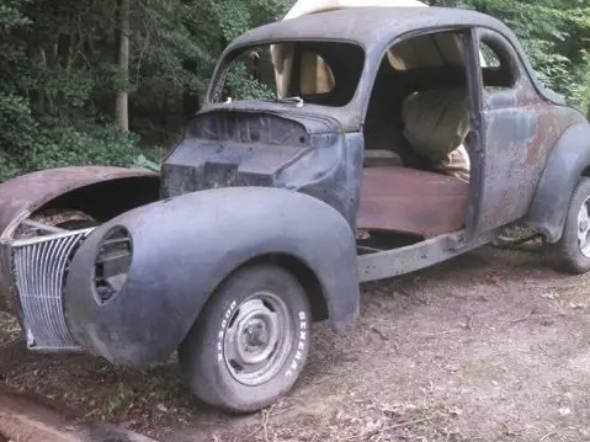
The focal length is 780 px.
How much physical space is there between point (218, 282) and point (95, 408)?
1.12 m

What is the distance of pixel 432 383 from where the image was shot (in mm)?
4177

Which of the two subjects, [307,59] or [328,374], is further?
[307,59]

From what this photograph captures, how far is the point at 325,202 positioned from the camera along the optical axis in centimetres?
446

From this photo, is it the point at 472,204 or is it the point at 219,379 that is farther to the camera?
the point at 472,204

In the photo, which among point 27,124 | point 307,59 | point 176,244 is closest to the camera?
point 176,244

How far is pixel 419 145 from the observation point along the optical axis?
6167mm

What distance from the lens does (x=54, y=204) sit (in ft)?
16.2

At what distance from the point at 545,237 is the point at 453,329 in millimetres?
1346

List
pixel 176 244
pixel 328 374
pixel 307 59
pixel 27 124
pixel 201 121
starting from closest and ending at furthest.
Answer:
pixel 176 244, pixel 328 374, pixel 201 121, pixel 307 59, pixel 27 124

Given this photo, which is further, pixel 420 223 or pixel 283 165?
pixel 420 223

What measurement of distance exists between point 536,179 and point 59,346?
363 cm

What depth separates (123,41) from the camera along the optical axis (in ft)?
33.3

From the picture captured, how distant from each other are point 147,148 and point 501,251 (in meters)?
6.13

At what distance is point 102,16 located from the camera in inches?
371

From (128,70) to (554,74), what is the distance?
9637mm

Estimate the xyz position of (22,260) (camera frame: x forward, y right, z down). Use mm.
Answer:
(3999, -1375, 199)

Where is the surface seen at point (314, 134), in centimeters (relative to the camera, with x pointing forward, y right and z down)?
(451, 11, -50)

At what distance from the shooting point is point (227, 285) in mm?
3714

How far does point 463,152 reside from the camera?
6189 millimetres

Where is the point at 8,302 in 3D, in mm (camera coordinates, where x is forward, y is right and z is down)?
(4400, -1594, 452)

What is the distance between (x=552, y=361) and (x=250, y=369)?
1794 millimetres

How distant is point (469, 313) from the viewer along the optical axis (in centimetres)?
535
